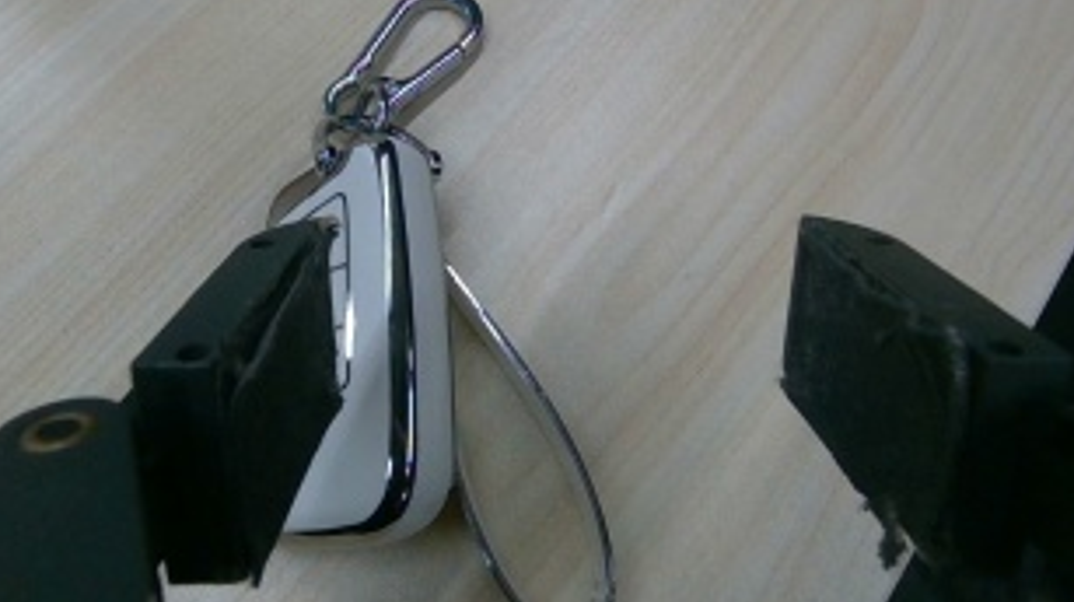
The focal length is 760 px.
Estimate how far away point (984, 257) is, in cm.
15.2
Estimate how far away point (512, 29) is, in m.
0.179
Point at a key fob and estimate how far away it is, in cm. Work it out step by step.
Location: (372, 495)
Endpoints: (369, 145), (369, 537)
Apparent span = 537 - 145 = 392 px
True span ≈ 6.3 cm
Distance from the camera = focal length × true span / apparent span = 760 × 6.3 / 392 = 12.2 cm
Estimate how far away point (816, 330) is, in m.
0.093
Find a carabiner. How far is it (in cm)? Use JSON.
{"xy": [365, 99], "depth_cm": 16.8}
